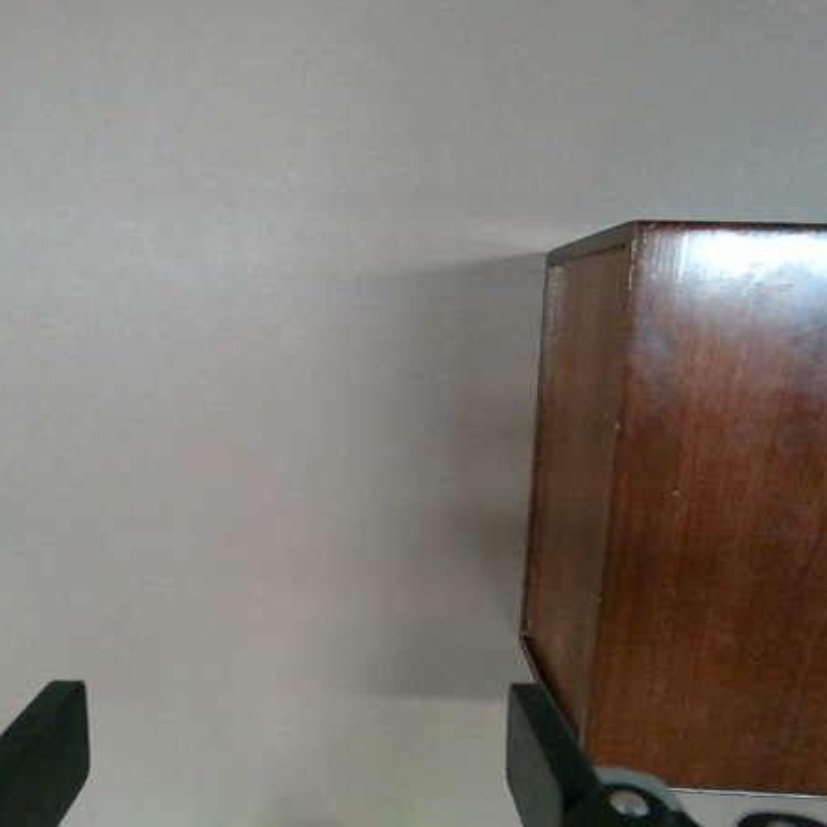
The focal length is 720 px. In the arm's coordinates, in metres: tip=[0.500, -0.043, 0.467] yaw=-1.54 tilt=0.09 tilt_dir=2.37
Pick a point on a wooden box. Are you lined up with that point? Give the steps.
Wooden box: pixel (724, 628)
Going straight down, the gripper lands at: (363, 441)
Error right in the image ≈ 0.222 m
Error up in the image ≈ -0.088 m
Image right, in the arm's axes = (cos(yaw), sin(yaw)) = (cos(-1.54), sin(-1.54)) = (0.031, -1.000)
Image up, in the arm's axes = (-sin(yaw), cos(yaw)) = (1.000, 0.031)
Move = error right × image right + error up × image up = 0.222 × (0.031, -1.000) + (-0.088) × (1.000, 0.031) = (-0.081, -0.225) m
Target = tip + move = (0.500, -0.043) + (-0.081, -0.225) = (0.419, -0.268) m
Length of the move = √((-0.081)² + (-0.225)²) = 0.239 m
Lined up (within 0.02 m)? 0.239 ≥ 0.02, so no
